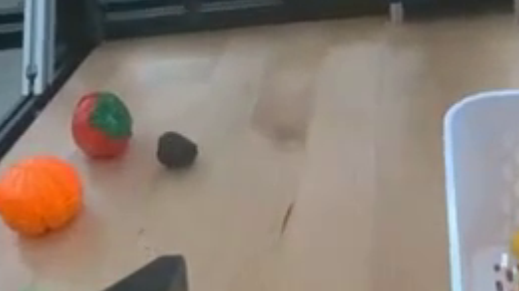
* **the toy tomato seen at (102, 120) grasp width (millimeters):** 38
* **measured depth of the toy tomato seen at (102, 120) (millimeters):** 439
